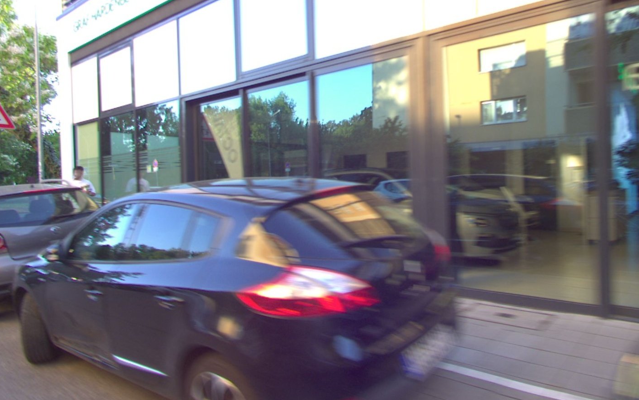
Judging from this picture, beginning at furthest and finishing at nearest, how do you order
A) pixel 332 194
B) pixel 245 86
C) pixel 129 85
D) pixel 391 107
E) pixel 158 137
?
pixel 158 137, pixel 391 107, pixel 129 85, pixel 245 86, pixel 332 194

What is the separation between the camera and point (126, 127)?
44438mm

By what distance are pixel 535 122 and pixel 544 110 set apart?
144 mm

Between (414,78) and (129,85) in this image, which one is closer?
(414,78)

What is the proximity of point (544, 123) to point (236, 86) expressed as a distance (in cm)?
486

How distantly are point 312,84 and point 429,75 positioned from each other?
1.80 m

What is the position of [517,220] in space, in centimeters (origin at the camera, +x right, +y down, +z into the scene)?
(206, 21, 473)

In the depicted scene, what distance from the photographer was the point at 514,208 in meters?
4.76

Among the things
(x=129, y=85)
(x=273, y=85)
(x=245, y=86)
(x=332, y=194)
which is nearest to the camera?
(x=332, y=194)

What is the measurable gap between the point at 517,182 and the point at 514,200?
0.62 feet

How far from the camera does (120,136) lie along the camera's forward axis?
146 ft

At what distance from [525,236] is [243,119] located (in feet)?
15.9

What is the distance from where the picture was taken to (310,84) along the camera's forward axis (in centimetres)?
642

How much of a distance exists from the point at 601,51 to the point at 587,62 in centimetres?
15

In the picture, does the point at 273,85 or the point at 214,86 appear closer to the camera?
the point at 273,85

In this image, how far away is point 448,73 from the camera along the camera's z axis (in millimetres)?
5132

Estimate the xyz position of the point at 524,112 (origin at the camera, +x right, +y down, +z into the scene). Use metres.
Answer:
(2.11, -0.87, 4.65)

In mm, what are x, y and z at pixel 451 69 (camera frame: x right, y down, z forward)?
(1499, -1443, 5125)

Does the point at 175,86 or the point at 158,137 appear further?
the point at 158,137

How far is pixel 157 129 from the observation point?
1899 inches

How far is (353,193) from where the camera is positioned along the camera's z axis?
2.76m

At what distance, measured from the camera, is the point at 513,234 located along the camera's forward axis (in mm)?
4717

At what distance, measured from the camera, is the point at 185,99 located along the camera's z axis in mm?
8507
